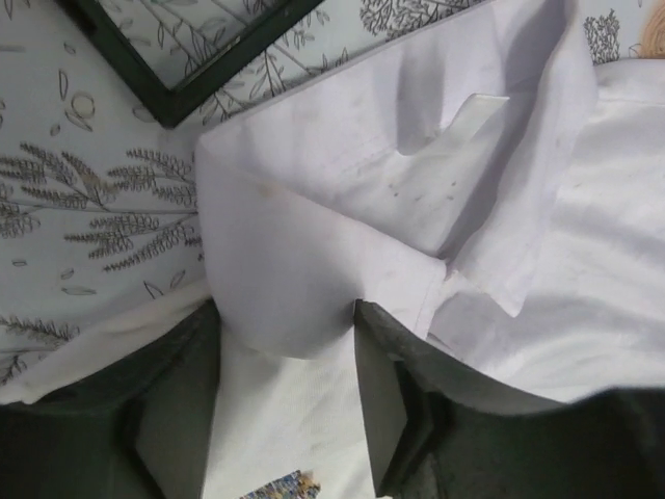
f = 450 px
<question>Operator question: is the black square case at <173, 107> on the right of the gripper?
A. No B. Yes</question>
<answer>A</answer>
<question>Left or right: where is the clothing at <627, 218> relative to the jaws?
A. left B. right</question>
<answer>B</answer>
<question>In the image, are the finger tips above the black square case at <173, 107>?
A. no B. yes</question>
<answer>A</answer>
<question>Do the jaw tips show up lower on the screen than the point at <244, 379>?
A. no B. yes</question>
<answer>A</answer>
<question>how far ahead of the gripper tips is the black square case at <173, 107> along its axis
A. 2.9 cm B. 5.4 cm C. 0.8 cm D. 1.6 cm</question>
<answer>A</answer>
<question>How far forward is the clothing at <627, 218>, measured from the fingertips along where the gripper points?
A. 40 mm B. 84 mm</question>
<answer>B</answer>
